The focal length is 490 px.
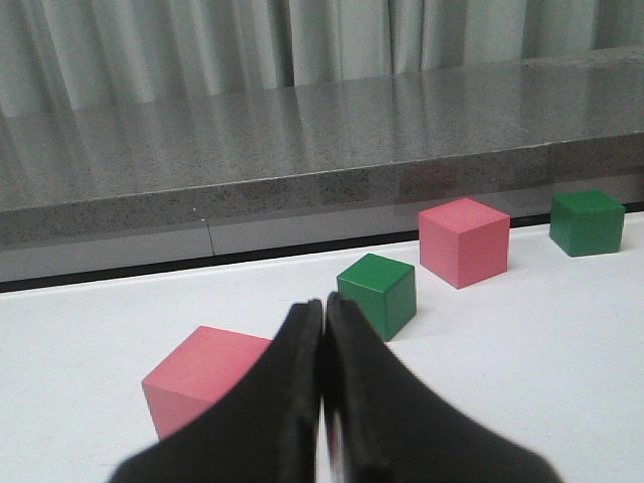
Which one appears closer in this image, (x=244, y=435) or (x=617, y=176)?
(x=244, y=435)

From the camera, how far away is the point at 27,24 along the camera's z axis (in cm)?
102.4

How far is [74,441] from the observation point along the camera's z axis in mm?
352

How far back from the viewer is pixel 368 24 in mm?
1046

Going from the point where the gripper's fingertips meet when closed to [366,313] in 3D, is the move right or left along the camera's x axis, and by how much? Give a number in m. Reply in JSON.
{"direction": "right", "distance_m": 0.037}

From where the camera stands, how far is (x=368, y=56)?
1.070 metres

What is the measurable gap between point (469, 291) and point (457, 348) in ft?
0.270

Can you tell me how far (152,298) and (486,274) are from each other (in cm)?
33.4

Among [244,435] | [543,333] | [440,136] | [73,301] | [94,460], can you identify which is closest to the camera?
[244,435]

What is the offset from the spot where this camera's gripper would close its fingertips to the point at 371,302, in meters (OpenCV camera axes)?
(0.040, 0.032, 0.284)

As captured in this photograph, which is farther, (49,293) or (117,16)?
(117,16)

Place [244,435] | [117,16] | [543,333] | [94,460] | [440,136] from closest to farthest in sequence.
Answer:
[244,435]
[94,460]
[543,333]
[440,136]
[117,16]

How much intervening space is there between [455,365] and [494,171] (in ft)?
0.767

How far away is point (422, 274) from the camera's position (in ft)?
1.640

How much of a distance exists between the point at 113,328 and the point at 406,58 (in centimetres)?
83.5

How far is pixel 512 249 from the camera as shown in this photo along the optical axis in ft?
1.720

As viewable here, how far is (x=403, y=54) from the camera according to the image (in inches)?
41.92

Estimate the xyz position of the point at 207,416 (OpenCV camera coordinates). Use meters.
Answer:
(-0.016, 0.027, 0.068)

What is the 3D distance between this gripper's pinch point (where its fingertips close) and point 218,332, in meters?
0.245

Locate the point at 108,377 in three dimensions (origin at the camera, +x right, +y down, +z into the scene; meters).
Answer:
(-0.175, 0.128, 0.409)

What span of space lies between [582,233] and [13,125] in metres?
0.997

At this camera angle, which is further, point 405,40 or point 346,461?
point 405,40

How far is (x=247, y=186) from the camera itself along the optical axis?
522mm

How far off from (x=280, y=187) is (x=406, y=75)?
2.047 feet

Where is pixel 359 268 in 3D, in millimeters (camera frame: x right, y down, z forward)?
(32, 40, 425)

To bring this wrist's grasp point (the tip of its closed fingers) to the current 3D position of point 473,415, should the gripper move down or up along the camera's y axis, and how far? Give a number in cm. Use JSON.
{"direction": "down", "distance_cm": 9.7}

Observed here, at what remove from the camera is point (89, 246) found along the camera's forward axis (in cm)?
54.7
